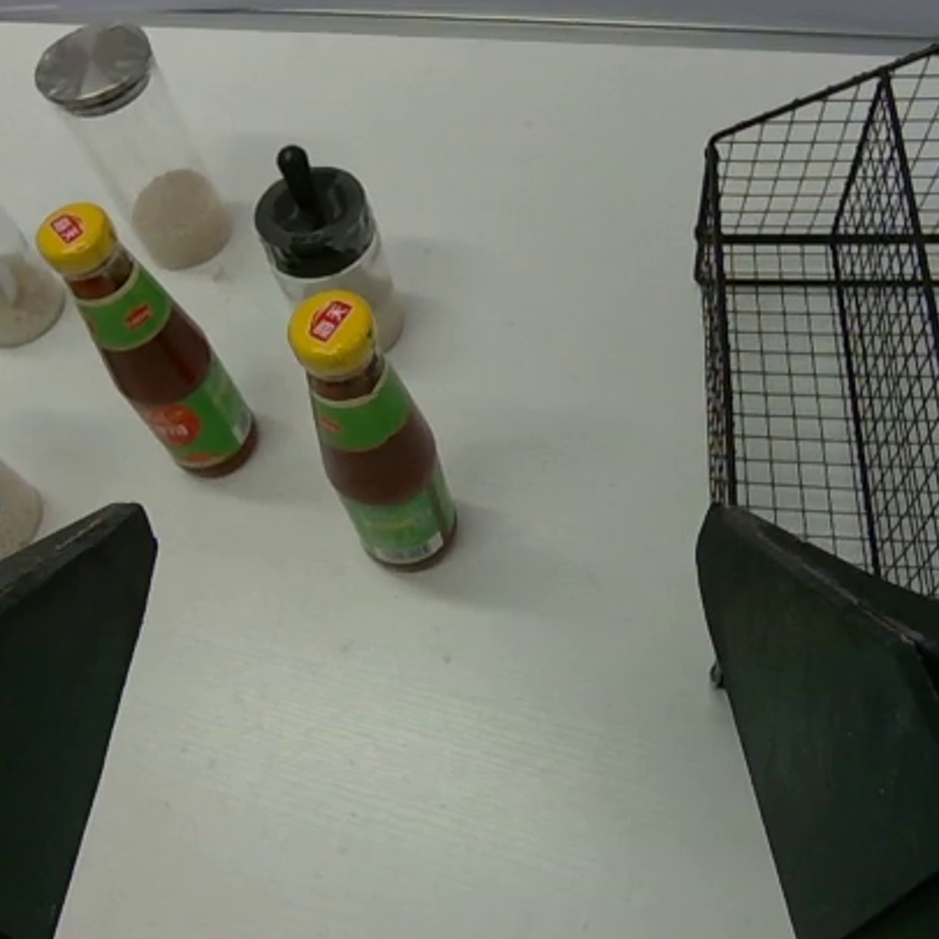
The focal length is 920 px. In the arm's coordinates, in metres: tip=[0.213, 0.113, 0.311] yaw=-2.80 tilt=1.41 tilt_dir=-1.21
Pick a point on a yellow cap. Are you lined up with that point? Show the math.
Yellow cap: pixel (330, 330)
Going straight down, the gripper lands at: (535, 804)
Gap right in the image ≈ -0.055 m
Gap up in the image ≈ 0.138 m
Image right, in the arm's axes = (cos(yaw), sin(yaw)) = (cos(-2.80), sin(-2.80)) = (-0.942, -0.335)
Image up, in the arm's axes = (-sin(yaw), cos(yaw)) = (0.335, -0.942)
Move = gap right × image right + gap up × image up = -0.055 × (-0.942, -0.335) + 0.138 × (0.335, -0.942) = (0.098, -0.112) m
Goal = tip + move = (0.213, 0.113) + (0.098, -0.112) = (0.311, 0.001) m
Distance to move = √(0.098² + (-0.112)²) = 0.149 m
Lined up (within 0.02 m)? 0.149 ≥ 0.02, so no
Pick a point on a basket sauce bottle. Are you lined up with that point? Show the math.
Basket sauce bottle: pixel (165, 369)
Going straight down, the gripper lands at: (535, 804)
Gap right in the image ≈ -0.163 m
Gap up in the image ≈ 0.189 m
Image right, in the arm's axes = (cos(yaw), sin(yaw)) = (cos(-2.80), sin(-2.80)) = (-0.942, -0.335)
Image up, in the arm's axes = (-sin(yaw), cos(yaw)) = (0.335, -0.942)
Move = gap right × image right + gap up × image up = -0.163 × (-0.942, -0.335) + 0.189 × (0.335, -0.942) = (0.217, -0.123) m
Goal = tip + move = (0.213, 0.113) + (0.217, -0.123) = (0.430, -0.010) m
Distance to move = √(0.217² + (-0.123)²) = 0.249 m
Lined up (within 0.02 m)? 0.249 ≥ 0.02, so no
